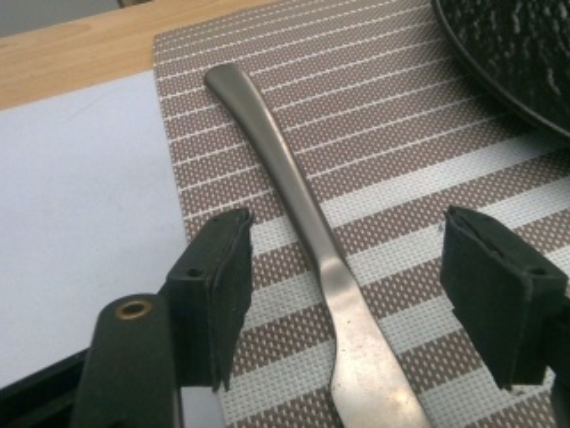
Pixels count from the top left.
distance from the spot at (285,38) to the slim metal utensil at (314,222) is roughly 10.7 centimetres
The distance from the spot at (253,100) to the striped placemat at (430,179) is 7.6 centimetres.
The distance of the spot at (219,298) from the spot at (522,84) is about 12.5 centimetres.
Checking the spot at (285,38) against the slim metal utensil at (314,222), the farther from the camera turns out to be the spot at (285,38).
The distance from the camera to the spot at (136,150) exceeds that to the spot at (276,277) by 3.5 centimetres.
